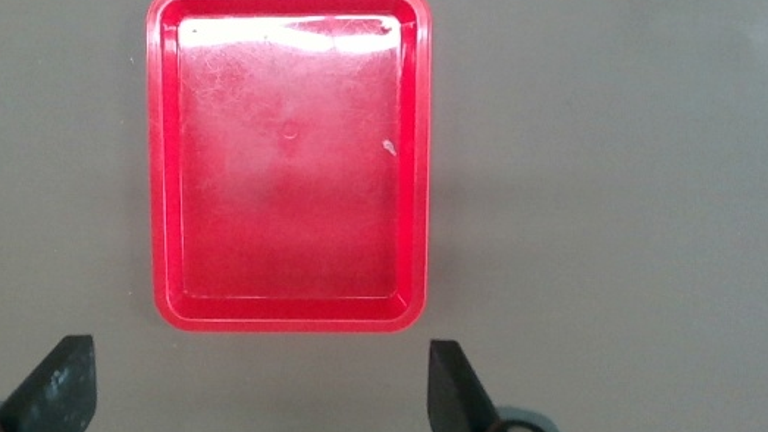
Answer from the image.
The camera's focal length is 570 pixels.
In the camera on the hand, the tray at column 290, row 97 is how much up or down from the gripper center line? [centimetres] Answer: up: 6 centimetres
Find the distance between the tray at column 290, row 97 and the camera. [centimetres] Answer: approximately 56 centimetres
